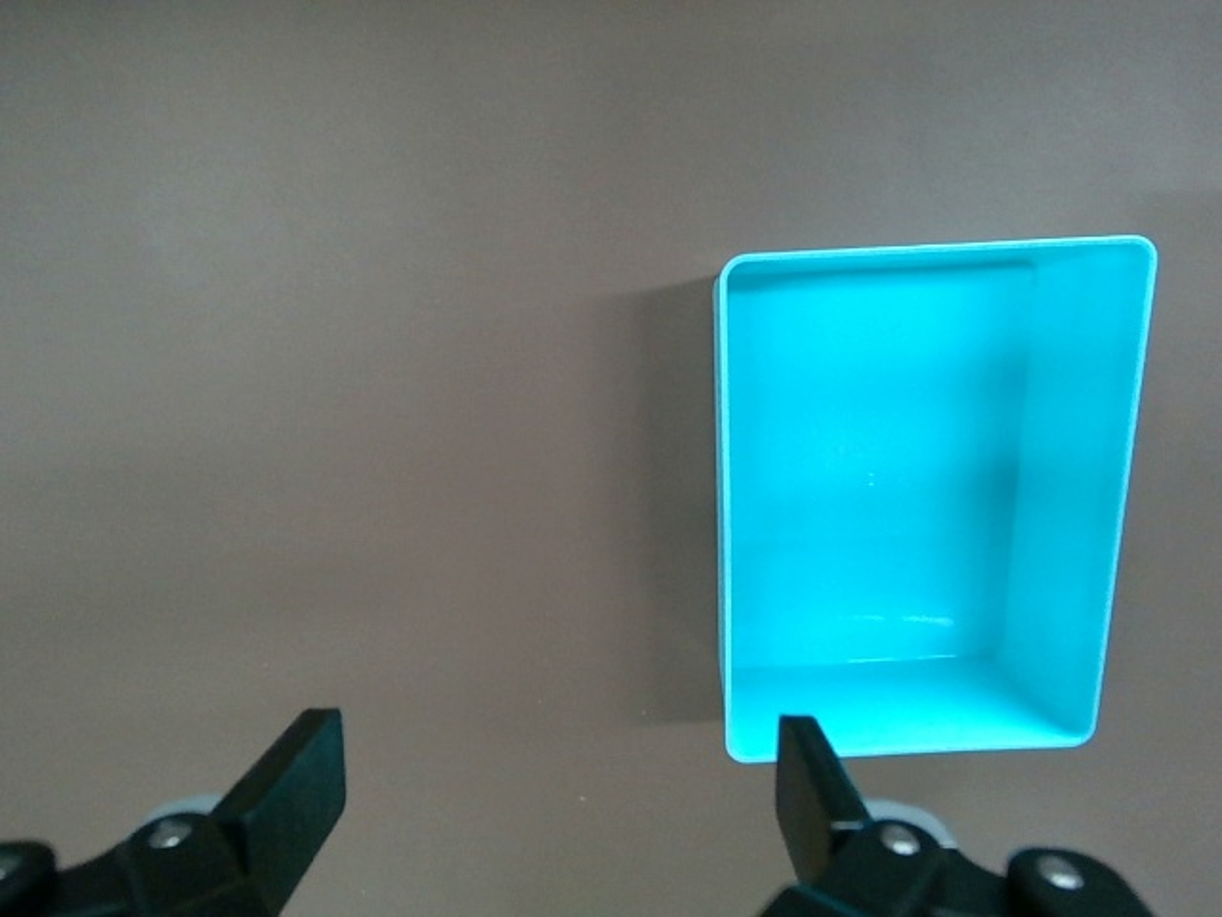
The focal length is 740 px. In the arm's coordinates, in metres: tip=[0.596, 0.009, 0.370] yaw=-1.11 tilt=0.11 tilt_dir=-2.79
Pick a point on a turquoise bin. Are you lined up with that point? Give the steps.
Turquoise bin: pixel (927, 402)
Spot straight below the gripper: (601, 429)
Offset right in the picture: about 0.232 m
Offset up in the picture: about 0.017 m
Picture right, in the arm's axes = (cos(yaw), sin(yaw)) = (cos(-1.11), sin(-1.11)) = (0.445, -0.896)
Picture up, in the arm's axes = (-sin(yaw), cos(yaw)) = (0.896, 0.445)
Move = offset right * picture right + offset up * picture up = 0.232 * (0.445, -0.896) + 0.017 * (0.896, 0.445) = (0.118, -0.200) m
Target = tip + move = (0.596, 0.009) + (0.118, -0.200) = (0.714, -0.191) m
Length of the move = sqrt(0.118^2 + (-0.200)^2) = 0.232 m
Lined up (within 0.02 m)? 0.232 >= 0.02, so no
